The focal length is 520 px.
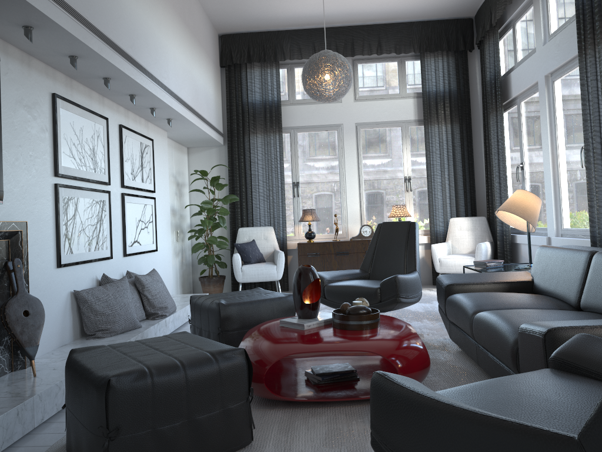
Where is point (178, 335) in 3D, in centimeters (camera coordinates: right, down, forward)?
(-54, 58, 230)

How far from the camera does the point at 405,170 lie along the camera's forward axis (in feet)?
21.6

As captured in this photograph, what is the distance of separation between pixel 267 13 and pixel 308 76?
1.55 m

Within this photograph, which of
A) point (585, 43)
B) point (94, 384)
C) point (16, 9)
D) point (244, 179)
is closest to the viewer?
point (94, 384)

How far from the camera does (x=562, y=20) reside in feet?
14.7

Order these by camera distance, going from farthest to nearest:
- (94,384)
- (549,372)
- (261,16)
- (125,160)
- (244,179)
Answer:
(244,179) → (261,16) → (125,160) → (94,384) → (549,372)

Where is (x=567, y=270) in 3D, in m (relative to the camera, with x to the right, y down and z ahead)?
(1.50, 0.37, 2.93)

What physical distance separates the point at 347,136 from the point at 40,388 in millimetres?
4953

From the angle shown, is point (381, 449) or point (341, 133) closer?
point (381, 449)

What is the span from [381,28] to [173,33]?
2.93m

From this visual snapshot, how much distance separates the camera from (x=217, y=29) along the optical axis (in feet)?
21.3

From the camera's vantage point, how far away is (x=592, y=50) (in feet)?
12.1

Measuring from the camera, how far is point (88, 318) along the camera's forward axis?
3.40m

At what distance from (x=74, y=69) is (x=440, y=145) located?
445 centimetres

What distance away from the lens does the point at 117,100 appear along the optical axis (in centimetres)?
417

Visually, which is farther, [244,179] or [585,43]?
[244,179]

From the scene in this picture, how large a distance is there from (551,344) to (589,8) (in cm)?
293

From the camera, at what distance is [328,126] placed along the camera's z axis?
6677 millimetres

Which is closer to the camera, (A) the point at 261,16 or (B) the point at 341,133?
(A) the point at 261,16

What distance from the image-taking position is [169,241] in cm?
550

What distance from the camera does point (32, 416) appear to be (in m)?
2.22

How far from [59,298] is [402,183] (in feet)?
14.7

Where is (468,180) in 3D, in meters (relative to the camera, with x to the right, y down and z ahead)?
(2.08, -0.31, 6.48)
